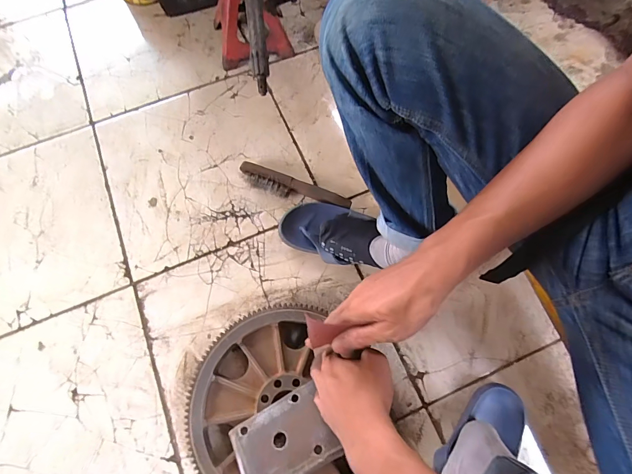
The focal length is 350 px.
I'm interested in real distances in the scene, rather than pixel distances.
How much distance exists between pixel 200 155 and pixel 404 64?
21.98 inches

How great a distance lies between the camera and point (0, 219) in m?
0.702

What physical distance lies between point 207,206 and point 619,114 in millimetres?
640

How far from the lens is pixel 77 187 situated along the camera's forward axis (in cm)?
72.5

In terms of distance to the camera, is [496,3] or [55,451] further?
[496,3]

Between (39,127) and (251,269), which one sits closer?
(251,269)

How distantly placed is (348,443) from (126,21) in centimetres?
107.9

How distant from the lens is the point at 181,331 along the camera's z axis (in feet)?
2.081

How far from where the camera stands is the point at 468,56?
0.296 metres

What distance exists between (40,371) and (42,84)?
0.640 meters

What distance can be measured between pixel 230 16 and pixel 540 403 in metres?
0.967

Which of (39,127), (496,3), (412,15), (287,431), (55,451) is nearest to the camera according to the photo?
(412,15)

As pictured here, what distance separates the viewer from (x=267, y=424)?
0.525 m

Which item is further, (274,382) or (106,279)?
(106,279)

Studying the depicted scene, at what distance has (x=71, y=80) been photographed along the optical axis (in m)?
0.812

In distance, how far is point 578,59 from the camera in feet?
2.686

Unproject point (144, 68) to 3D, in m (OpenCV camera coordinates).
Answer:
(-0.407, -0.400, 0.827)

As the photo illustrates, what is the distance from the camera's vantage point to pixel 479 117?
32.3 centimetres

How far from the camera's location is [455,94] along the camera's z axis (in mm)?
312

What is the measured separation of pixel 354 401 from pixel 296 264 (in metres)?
0.369

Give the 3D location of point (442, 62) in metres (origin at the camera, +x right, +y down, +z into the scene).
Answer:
(0.108, -0.150, 0.298)

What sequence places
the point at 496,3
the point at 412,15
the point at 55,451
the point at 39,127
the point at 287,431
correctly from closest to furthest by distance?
the point at 412,15, the point at 287,431, the point at 55,451, the point at 39,127, the point at 496,3

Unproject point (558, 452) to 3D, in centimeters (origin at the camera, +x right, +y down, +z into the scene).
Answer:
(38.3, 34.1, 55.1)
